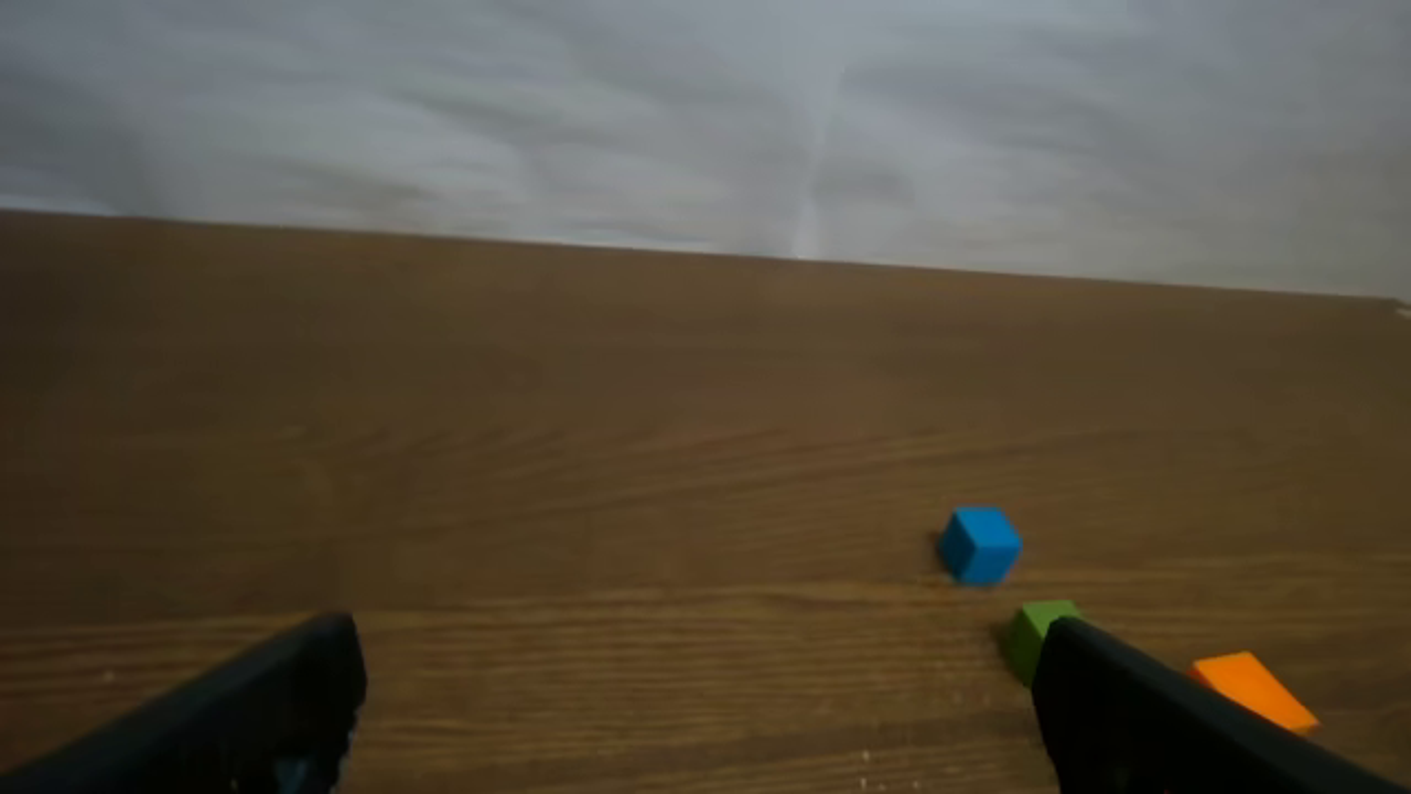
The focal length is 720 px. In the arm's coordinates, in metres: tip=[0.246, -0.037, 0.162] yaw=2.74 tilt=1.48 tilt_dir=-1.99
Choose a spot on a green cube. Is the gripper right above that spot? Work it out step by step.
Green cube: at (1026, 620)
Spot straight below the gripper: below the picture
Gap right in the picture ≈ 0.161 m
Gap up in the picture ≈ 0.158 m
Picture right, in the arm's axes = (cos(yaw), sin(yaw)) = (cos(2.74), sin(2.74)) = (-0.920, 0.391)
Picture up, in the arm's axes = (-sin(yaw), cos(yaw)) = (-0.391, -0.920)
Move = gap right × picture right + gap up × picture up = 0.161 × (-0.920, 0.391) + 0.158 × (-0.391, -0.920) = (-0.210, -0.082) m
Target = tip + move = (0.246, -0.037) + (-0.210, -0.082) = (0.036, -0.119) m
Length of the move = √((-0.210)² + (-0.082)²) = 0.225 m
Lined up (within 0.02 m)? 0.225 ≥ 0.02, so no
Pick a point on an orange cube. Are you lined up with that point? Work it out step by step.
Orange cube: at (1231, 673)
Spot straight below the gripper: below the picture
Gap right in the picture ≈ 0.249 m
Gap up in the picture ≈ 0.146 m
Picture right, in the arm's axes = (cos(yaw), sin(yaw)) = (cos(2.74), sin(2.74)) = (-0.920, 0.391)
Picture up, in the arm's axes = (-sin(yaw), cos(yaw)) = (-0.391, -0.920)
Move = gap right × picture right + gap up × picture up = 0.249 × (-0.920, 0.391) + 0.146 × (-0.391, -0.920) = (-0.286, -0.037) m
Target = tip + move = (0.246, -0.037) + (-0.286, -0.037) = (-0.040, -0.074) m
Length of the move = √((-0.286)² + (-0.037)²) = 0.288 m
Lined up (within 0.02 m)? 0.288 ≥ 0.02, so no
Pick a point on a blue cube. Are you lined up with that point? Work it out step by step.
Blue cube: at (982, 543)
Spot straight below the gripper: below the picture
Gap right in the picture ≈ 0.151 m
Gap up in the picture ≈ 0.199 m
Picture right, in the arm's axes = (cos(yaw), sin(yaw)) = (cos(2.74), sin(2.74)) = (-0.920, 0.391)
Picture up, in the arm's axes = (-sin(yaw), cos(yaw)) = (-0.391, -0.920)
Move = gap right × picture right + gap up × picture up = 0.151 × (-0.920, 0.391) + 0.199 × (-0.391, -0.920) = (-0.217, -0.124) m
Target = tip + move = (0.246, -0.037) + (-0.217, -0.124) = (0.029, -0.161) m
Length of the move = √((-0.217)² + (-0.124)²) = 0.250 m
Lined up (within 0.02 m)? 0.250 ≥ 0.02, so no
